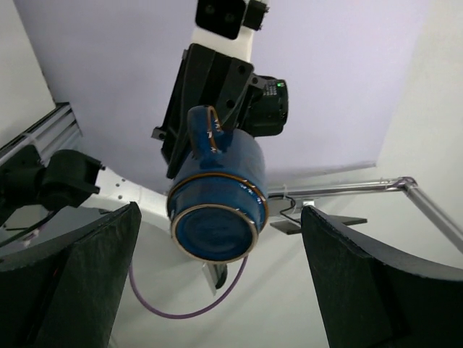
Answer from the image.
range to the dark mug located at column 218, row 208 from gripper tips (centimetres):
0.2
